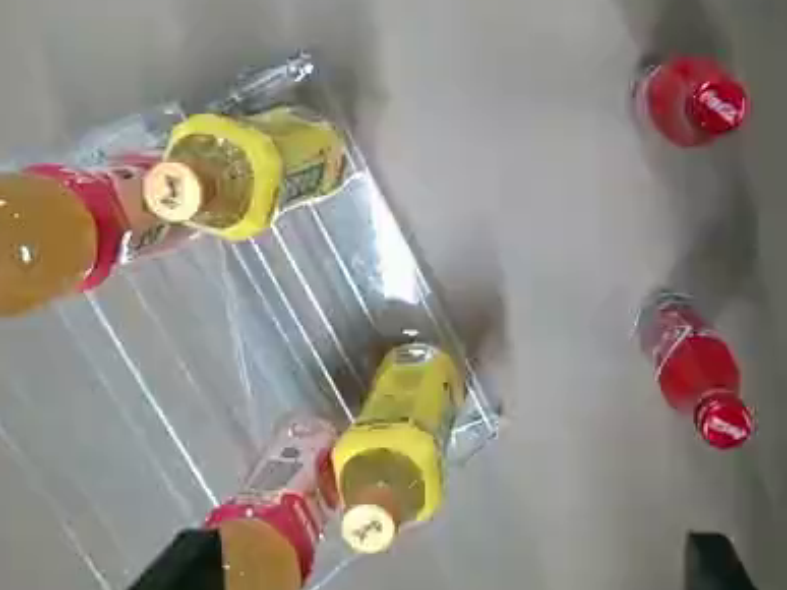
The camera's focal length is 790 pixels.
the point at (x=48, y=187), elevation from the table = 23 cm
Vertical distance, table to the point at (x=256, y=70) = 0 cm
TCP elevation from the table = 44 cm
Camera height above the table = 58 cm
